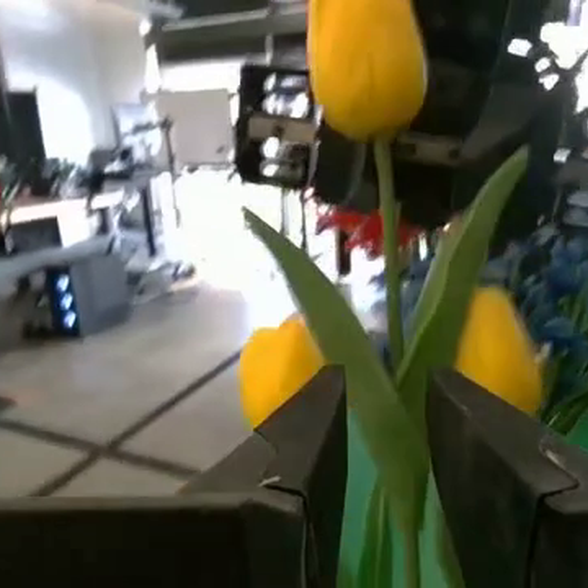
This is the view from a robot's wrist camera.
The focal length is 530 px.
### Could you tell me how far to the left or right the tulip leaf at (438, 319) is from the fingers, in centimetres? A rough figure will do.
Right by 2 cm

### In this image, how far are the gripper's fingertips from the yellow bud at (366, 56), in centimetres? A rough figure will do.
Approximately 10 cm

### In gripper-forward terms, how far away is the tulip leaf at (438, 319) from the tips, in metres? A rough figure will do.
Approximately 0.05 m

